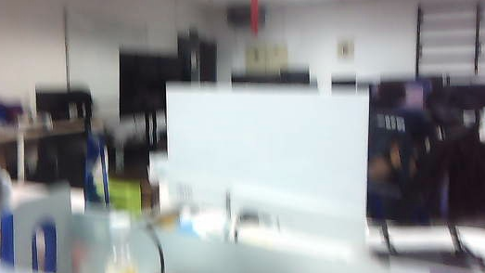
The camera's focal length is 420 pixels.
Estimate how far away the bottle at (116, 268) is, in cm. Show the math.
True size ≈ 5.9 cm
Edges: (106, 268), (136, 268)
Size in pixels = 136 − 106 = 30 px
Distance from the camera = focal length × true size ÷ size in pixels = 420 × 5.9 ÷ 30 = 82.6 cm
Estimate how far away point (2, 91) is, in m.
4.409
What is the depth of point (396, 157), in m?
3.144
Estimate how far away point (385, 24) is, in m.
6.137
